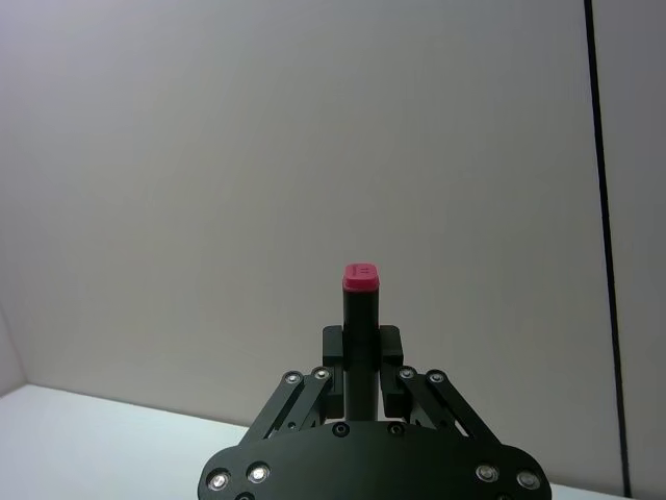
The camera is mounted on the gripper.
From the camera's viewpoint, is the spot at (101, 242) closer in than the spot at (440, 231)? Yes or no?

no

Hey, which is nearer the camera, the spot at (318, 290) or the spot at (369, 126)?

spot at (369, 126)

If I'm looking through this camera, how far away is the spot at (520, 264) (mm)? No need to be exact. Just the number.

316

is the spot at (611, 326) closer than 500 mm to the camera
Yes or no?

yes

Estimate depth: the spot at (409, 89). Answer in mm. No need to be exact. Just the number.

319

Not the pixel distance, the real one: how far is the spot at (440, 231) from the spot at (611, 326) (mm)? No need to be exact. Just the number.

142

